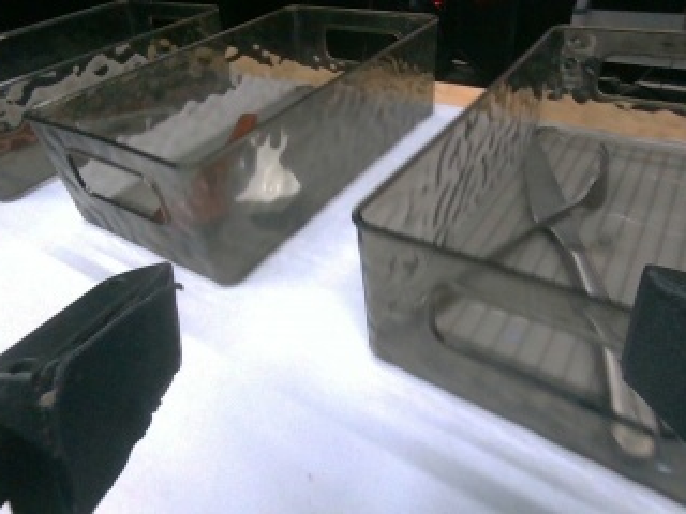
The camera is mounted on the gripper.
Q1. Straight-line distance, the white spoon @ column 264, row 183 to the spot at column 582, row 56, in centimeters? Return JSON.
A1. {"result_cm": 24.1}

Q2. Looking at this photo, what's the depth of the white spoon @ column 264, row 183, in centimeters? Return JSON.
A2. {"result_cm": 25.0}

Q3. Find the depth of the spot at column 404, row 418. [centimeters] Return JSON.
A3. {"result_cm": 18.8}

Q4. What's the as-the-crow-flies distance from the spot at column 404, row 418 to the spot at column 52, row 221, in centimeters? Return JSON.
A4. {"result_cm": 28.1}

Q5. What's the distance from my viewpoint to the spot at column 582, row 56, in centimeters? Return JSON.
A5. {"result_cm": 31.8}

